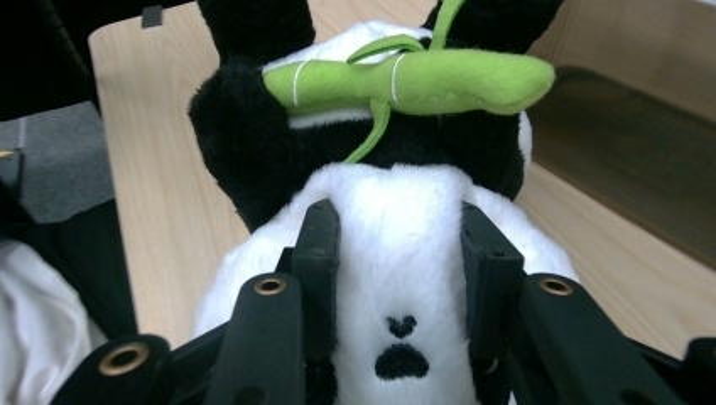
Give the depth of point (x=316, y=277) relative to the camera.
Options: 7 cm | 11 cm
7 cm
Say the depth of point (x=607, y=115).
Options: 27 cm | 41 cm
27 cm
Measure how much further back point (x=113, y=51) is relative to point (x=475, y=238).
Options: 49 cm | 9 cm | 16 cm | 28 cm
28 cm
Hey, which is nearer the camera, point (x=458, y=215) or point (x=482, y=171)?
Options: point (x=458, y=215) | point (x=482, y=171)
point (x=458, y=215)
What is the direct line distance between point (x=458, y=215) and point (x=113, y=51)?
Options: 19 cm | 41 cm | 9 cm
41 cm
